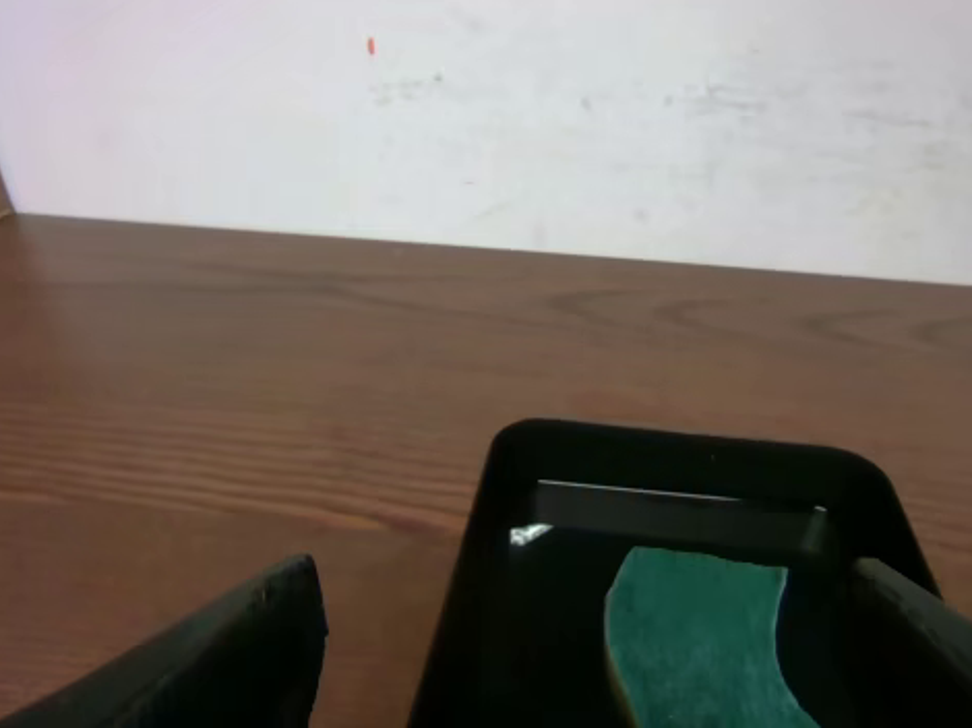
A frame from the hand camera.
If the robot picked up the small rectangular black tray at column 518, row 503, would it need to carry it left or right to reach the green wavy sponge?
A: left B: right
B: right
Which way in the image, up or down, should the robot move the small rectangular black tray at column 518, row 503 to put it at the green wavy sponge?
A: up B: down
B: down
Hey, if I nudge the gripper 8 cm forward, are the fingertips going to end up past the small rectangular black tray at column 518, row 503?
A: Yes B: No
B: No
